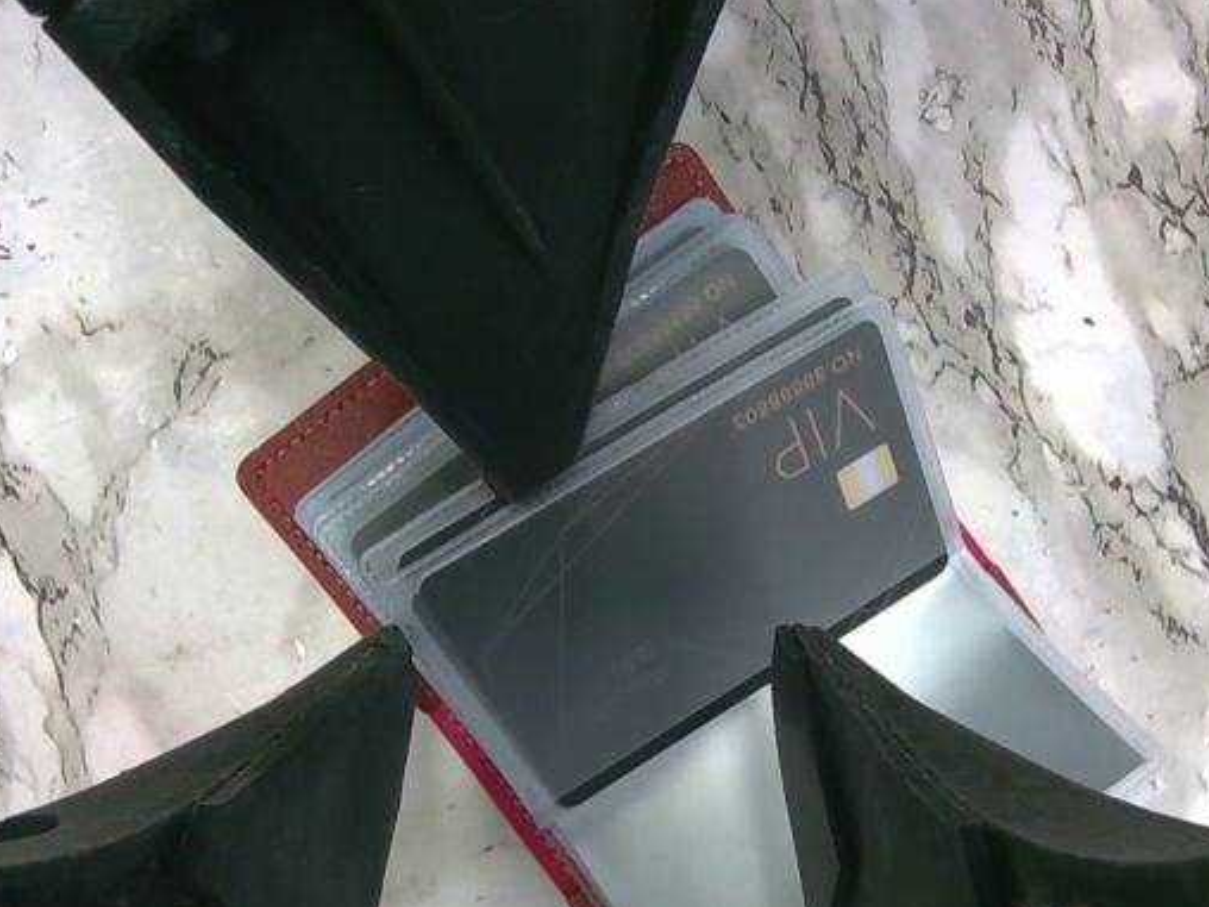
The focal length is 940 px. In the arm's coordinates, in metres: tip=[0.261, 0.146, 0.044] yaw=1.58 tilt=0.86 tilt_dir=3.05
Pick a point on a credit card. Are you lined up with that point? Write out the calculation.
Credit card: pixel (612, 617)
Going straight down, the gripper lands at: (600, 647)
Gap right in the image ≈ 0.002 m
Gap up in the image ≈ 0.004 m
Image right, in the arm's axes = (cos(yaw), sin(yaw)) = (cos(1.58), sin(1.58)) = (-0.009, 1.000)
Image up, in the arm's axes = (-sin(yaw), cos(yaw)) = (-1.000, -0.009)
Move = gap right × image right + gap up × image up = 0.002 × (-0.009, 1.000) + 0.004 × (-1.000, -0.009) = (-0.004, 0.002) m
Goal = tip + move = (0.261, 0.146) + (-0.004, 0.002) = (0.257, 0.148) m
Distance to move = √((-0.004)² + 0.002²) = 0.004 m
Lined up (within 0.02 m)? 0.004 < 0.02, so yes
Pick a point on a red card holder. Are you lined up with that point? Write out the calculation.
Red card holder: pixel (327, 436)
Going straight down, the gripper lands at: (600, 647)
Gap right in the image ≈ -0.049 m
Gap up in the image ≈ 0.037 m
Image right, in the arm's axes = (cos(yaw), sin(yaw)) = (cos(1.58), sin(1.58)) = (-0.009, 1.000)
Image up, in the arm's axes = (-sin(yaw), cos(yaw)) = (-1.000, -0.009)
Move = gap right × image right + gap up × image up = -0.049 × (-0.009, 1.000) + 0.037 × (-1.000, -0.009) = (-0.037, -0.049) m
Goal = tip + move = (0.261, 0.146) + (-0.037, -0.049) = (0.224, 0.097) m
Distance to move = √((-0.037)² + (-0.049)²) = 0.061 m
Lined up (within 0.02 m)? 0.061 ≥ 0.02, so no
